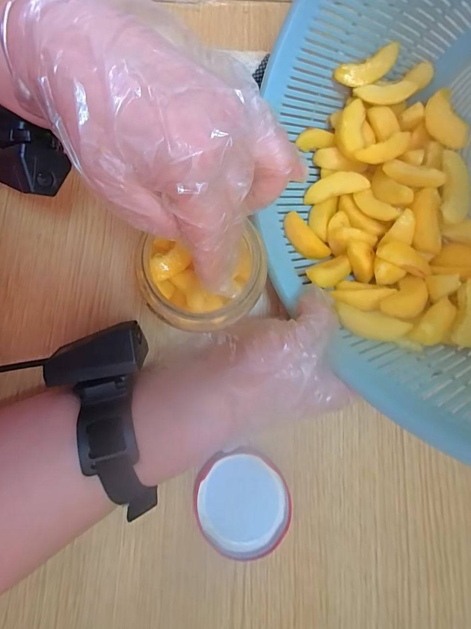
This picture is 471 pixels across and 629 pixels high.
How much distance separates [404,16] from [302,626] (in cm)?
45.7

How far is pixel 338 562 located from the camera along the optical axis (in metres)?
0.335

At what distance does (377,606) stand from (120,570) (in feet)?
0.629

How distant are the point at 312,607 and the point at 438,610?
0.308 ft

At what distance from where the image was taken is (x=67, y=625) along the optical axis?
0.308 meters

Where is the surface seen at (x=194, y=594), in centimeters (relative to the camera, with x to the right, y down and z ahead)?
(-3.8, 19.9, 32.8)

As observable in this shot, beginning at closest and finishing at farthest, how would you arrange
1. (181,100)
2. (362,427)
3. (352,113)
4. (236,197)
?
(181,100) → (236,197) → (352,113) → (362,427)

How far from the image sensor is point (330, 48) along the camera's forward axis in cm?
24.8

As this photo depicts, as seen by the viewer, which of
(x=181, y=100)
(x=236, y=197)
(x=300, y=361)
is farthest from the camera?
(x=300, y=361)

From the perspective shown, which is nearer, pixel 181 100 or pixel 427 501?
pixel 181 100

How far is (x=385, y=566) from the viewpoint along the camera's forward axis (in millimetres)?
341

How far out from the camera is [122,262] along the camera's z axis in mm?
298

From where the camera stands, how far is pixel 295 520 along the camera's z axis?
329mm

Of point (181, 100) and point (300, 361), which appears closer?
point (181, 100)

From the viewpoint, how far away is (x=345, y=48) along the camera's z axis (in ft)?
0.825

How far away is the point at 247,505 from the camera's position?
32.1cm

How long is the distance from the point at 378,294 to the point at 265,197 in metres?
0.126

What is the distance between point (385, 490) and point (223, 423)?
167mm

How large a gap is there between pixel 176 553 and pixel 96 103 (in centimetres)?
32.6

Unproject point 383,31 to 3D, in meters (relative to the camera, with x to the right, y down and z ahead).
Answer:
(0.115, -0.223, 0.249)

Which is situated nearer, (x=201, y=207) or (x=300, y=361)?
(x=201, y=207)

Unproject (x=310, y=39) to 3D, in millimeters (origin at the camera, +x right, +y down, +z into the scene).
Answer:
(57, -212, 238)

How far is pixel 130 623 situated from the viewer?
31.7cm
